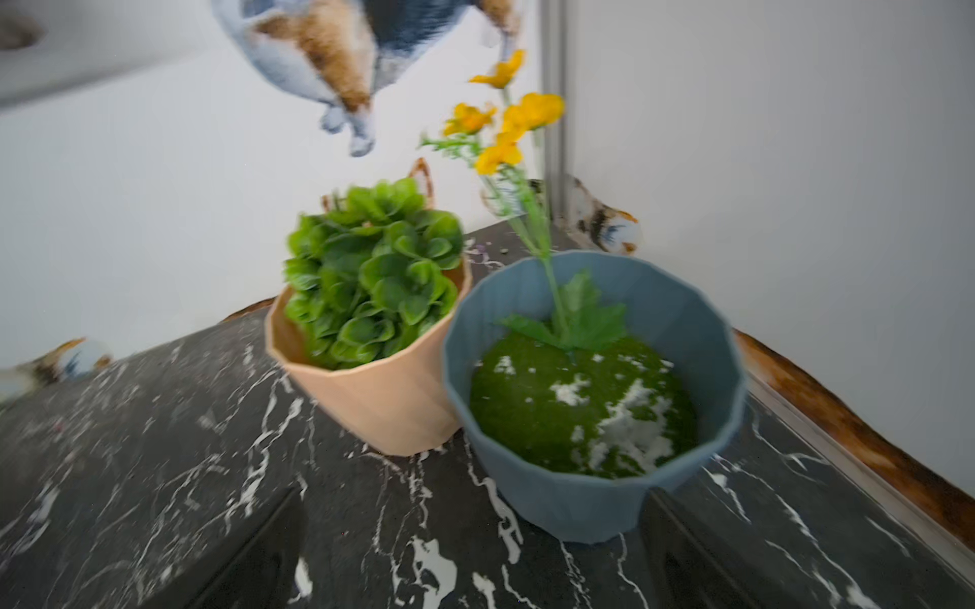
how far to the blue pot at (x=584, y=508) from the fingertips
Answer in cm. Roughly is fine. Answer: Approx. 6 cm.
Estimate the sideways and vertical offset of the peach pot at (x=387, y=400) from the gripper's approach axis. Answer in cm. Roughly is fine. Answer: Left 5 cm, then down 5 cm.
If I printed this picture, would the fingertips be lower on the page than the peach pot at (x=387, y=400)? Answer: Yes.
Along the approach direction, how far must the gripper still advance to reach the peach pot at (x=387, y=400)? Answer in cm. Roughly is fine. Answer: Approx. 9 cm.
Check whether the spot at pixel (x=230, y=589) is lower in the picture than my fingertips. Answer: Yes.
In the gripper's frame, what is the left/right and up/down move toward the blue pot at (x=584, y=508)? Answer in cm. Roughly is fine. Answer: Right 4 cm, then down 4 cm.
